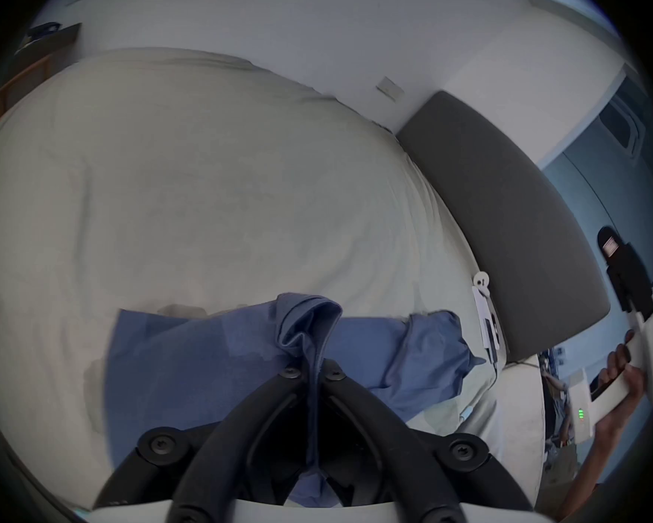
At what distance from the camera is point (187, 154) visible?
0.839 feet

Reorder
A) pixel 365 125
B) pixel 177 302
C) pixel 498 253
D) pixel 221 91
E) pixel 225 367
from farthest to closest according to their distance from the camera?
pixel 365 125 > pixel 498 253 > pixel 221 91 > pixel 177 302 > pixel 225 367

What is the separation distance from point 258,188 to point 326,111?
68.9 centimetres

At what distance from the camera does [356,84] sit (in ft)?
3.184

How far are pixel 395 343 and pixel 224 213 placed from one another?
0.276 metres

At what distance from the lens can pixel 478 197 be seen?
78.5cm

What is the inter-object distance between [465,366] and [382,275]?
0.205 m

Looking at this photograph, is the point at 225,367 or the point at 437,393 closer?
the point at 225,367

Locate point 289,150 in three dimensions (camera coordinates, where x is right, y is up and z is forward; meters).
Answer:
(-0.076, 0.236, 0.407)

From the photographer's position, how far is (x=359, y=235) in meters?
0.377

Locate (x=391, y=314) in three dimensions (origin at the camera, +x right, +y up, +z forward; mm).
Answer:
(103, -83, 320)

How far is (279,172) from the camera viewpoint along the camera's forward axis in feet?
1.143

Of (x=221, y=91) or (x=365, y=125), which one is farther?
(x=365, y=125)

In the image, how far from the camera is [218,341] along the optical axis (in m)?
0.152

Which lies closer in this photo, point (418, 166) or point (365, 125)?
point (365, 125)

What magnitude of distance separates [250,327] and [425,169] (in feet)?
4.033

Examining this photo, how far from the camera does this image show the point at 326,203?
0.373 m

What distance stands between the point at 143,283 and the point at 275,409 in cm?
18.4

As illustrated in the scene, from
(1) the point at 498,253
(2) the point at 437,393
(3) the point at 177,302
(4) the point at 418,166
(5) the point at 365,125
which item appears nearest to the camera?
(3) the point at 177,302

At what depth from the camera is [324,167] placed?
0.445 meters

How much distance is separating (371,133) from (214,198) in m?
0.951

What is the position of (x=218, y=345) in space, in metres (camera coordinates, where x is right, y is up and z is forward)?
(-0.088, -0.068, 0.150)

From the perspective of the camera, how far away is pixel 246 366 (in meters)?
0.149
